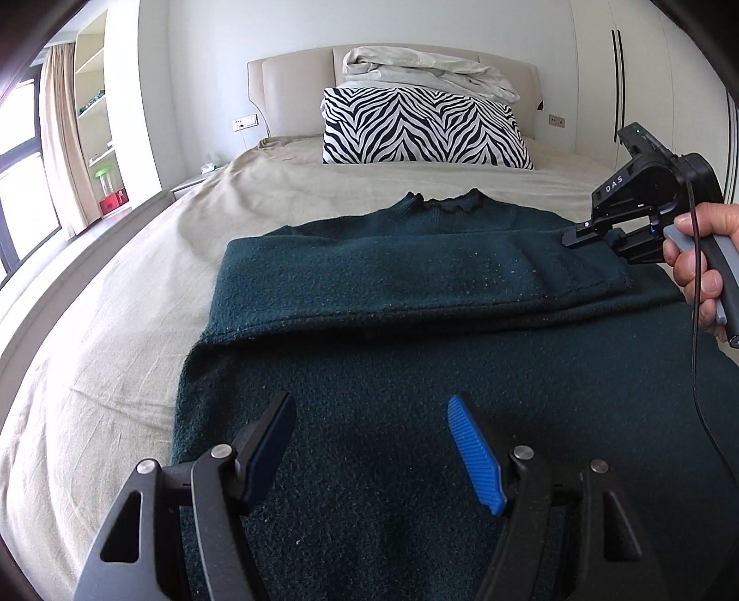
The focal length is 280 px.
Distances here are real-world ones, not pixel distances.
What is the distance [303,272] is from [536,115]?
239.8 centimetres

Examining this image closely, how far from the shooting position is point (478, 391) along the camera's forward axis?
13.7cm

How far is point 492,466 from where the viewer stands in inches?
2.65

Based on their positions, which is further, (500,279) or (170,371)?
(500,279)

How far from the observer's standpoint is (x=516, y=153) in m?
0.629

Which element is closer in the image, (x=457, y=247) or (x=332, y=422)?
(x=332, y=422)

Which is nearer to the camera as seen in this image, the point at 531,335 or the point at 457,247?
the point at 531,335

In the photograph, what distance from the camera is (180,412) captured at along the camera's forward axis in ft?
0.406

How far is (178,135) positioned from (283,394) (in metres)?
2.308

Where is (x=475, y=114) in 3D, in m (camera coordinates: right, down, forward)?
(0.311, -0.605, 0.630)

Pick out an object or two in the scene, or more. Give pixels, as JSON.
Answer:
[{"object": "bed", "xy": [116, 324]}]

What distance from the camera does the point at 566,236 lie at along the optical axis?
0.243 meters

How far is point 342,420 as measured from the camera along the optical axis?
0.425 feet

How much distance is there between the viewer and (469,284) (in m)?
0.189

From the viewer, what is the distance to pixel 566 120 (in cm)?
146.3

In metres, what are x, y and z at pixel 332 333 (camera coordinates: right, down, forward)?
(-0.022, 0.007, 0.166)

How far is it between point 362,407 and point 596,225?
273 mm

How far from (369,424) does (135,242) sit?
54.4cm
